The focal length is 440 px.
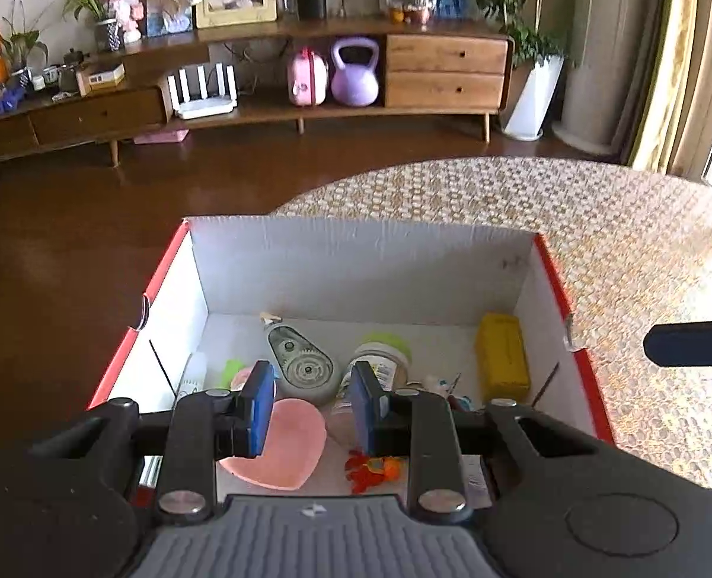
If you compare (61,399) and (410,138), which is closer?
(61,399)

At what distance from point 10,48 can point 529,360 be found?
86.95 inches

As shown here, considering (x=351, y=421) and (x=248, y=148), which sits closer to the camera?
(x=351, y=421)

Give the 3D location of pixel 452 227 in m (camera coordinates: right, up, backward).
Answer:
(0.072, 0.045, -0.323)

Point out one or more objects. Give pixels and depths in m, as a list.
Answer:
- long wooden sideboard (268, 111): 1.586 m
- tape dispenser (302, 365): 0.339 m
- red toy (370, 469): 0.278 m
- potted plant (534, 89): 1.614 m
- yellow block (501, 356): 0.328 m
- pink heart-shaped dish (287, 448): 0.282 m

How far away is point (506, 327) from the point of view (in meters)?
0.349

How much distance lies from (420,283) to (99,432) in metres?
0.298

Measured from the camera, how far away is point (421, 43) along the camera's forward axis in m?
1.434

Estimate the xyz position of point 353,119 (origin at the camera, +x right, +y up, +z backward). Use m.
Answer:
(-0.001, 0.747, -1.865)

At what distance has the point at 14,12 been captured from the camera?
1228mm

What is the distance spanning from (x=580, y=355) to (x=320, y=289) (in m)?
0.212

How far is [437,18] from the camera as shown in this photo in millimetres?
1625

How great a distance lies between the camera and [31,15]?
1264 mm

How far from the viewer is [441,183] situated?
574 millimetres

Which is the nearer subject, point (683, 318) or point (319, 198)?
point (683, 318)

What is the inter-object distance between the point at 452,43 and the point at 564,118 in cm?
74.7

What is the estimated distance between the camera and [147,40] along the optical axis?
4.657 feet

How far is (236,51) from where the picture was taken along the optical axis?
5.396 ft
